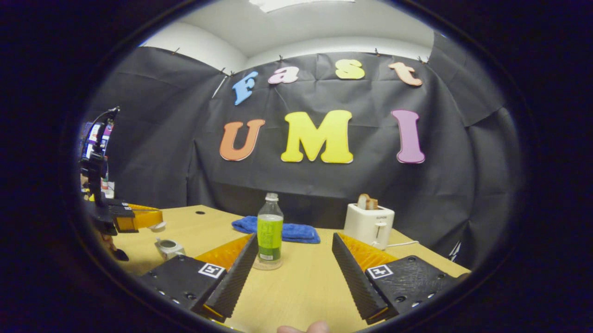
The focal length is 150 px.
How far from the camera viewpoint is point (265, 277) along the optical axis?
25.6 cm

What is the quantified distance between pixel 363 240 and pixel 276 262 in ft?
0.885

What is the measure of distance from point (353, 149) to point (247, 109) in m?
0.784

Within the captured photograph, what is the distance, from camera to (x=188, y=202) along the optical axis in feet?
3.038

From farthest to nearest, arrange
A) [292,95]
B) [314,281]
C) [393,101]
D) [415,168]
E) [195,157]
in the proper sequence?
1. [195,157]
2. [292,95]
3. [393,101]
4. [415,168]
5. [314,281]

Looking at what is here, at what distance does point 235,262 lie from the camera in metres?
0.081

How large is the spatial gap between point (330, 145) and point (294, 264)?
59.6 cm

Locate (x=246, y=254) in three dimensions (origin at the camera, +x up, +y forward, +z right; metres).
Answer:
(-0.081, 0.101, -0.044)

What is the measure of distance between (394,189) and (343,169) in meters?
0.273

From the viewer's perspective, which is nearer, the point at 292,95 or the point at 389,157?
the point at 389,157

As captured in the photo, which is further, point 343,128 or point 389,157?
point 343,128

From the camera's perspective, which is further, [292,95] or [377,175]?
[292,95]

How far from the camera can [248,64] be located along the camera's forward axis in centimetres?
121.4

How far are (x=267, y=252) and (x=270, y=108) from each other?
89.7 cm

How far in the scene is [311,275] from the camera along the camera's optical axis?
28.0 cm

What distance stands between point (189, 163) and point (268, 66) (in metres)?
1.202

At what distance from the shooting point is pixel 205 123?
3.448 feet

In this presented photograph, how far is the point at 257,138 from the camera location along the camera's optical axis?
2.760ft

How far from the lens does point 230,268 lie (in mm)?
73

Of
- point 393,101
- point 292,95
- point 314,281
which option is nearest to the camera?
point 314,281

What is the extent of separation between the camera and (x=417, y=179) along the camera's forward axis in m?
0.523

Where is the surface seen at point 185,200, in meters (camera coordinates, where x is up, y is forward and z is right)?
(-0.267, 0.897, -0.894)

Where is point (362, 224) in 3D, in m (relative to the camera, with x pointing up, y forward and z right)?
(-0.185, 0.391, 0.196)
